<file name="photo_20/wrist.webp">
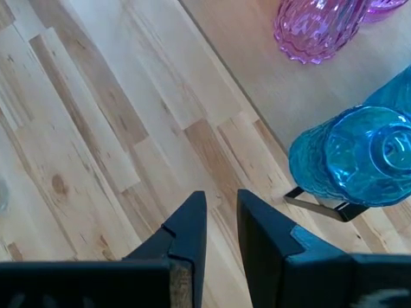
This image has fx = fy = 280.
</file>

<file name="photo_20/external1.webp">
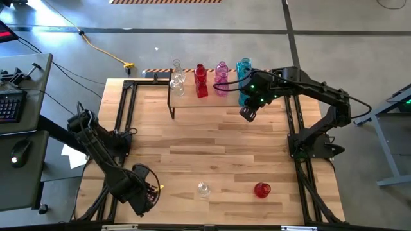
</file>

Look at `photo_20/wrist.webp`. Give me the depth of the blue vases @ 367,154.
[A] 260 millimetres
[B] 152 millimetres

[B]

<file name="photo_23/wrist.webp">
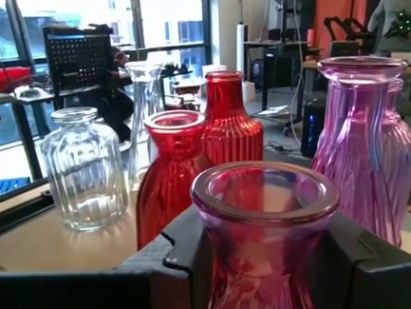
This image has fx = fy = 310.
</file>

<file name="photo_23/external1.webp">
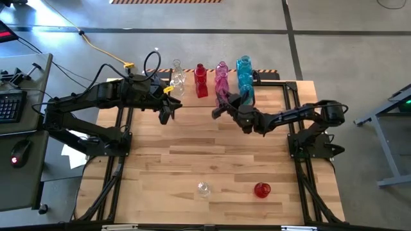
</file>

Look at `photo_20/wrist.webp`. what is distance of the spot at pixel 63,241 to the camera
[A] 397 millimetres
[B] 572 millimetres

[A]

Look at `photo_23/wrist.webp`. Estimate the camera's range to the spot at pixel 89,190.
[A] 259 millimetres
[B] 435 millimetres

[A]

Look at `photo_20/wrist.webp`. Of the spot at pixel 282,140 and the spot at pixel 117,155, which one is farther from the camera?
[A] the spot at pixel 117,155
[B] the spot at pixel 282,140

[A]

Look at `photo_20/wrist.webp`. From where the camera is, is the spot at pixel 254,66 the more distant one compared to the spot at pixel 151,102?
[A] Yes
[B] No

[B]

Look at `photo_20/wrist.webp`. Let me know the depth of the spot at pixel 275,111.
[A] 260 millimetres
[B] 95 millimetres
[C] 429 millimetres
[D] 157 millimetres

[A]

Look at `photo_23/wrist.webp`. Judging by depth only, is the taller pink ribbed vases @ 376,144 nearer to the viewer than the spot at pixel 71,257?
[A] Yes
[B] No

[A]

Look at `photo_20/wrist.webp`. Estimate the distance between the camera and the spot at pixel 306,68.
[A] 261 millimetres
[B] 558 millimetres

[A]

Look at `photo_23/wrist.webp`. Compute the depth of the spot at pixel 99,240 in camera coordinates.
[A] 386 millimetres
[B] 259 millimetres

[B]

